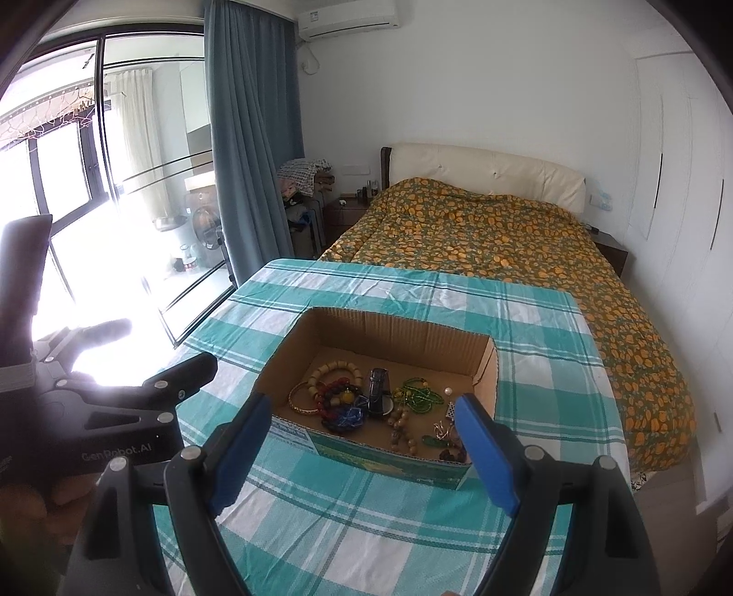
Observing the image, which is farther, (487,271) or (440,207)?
(440,207)

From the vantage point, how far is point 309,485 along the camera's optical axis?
0.31 metres

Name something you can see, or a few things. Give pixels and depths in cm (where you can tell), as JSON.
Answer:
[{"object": "open cardboard box", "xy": [403, 337], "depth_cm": 43.1}, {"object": "dark watch", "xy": [379, 390], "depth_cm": 35.7}, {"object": "teal-and-white checked tablecloth", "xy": [367, 514], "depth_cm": 27.6}, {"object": "wooden bead bracelet", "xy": [337, 366]}, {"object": "gold bangle", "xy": [300, 404]}, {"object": "bed", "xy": [504, 239], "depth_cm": 155.2}]

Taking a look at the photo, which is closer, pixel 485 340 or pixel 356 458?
pixel 356 458

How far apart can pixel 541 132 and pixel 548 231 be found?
887mm

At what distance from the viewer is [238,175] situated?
4.953 feet

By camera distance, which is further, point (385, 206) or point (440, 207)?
point (385, 206)

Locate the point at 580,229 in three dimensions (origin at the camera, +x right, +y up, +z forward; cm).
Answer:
(166.2, 66.3, 158.6)

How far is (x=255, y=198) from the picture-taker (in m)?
1.67

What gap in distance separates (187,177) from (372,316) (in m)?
2.82

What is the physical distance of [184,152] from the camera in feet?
6.77

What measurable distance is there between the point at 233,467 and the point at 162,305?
6.406 ft

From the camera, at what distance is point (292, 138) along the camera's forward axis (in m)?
2.20

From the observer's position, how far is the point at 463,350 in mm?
404

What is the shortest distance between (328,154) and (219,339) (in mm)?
2344

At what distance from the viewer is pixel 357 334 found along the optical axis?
0.46 meters

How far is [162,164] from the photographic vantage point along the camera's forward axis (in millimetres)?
2126

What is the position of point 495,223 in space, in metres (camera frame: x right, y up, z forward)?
(0.918, 0.640, 1.694)
